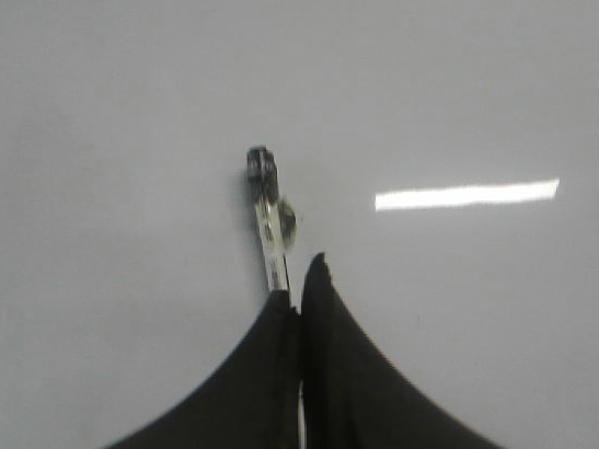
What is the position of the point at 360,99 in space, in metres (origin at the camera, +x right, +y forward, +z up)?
(0.046, 0.398, 0.094)

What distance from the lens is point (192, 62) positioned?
40.8 centimetres

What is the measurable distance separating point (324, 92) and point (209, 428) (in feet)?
1.169

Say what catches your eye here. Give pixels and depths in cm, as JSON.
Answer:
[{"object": "marker pen", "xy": [271, 220], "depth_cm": 38.2}, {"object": "whiteboard", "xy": [107, 108], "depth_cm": 41.4}]

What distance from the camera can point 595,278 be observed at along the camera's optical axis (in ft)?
1.262

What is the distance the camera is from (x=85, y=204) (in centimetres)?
41.5

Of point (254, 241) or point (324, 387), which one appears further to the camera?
point (254, 241)

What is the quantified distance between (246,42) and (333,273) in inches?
7.35

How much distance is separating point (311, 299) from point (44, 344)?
1.214 ft

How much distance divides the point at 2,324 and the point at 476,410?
1.184 feet

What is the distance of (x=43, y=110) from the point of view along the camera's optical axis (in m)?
0.418

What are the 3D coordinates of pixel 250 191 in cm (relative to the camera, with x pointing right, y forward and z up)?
(-3.7, 40.5, 2.5)

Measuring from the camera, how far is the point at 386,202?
0.397 meters

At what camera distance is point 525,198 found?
15.29 inches

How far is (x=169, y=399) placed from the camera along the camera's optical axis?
1.351 feet

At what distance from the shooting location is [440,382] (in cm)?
39.4

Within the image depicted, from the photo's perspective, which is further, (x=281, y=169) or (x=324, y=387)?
(x=281, y=169)
